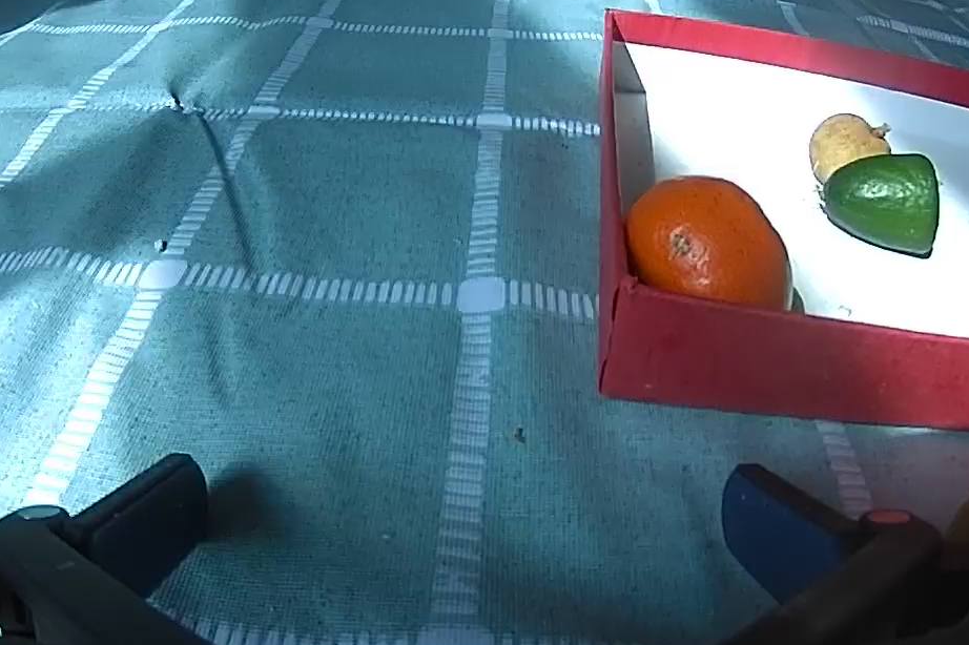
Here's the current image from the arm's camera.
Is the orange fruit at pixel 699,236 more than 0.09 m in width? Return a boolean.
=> false
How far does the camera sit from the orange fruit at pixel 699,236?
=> about 0.163 m
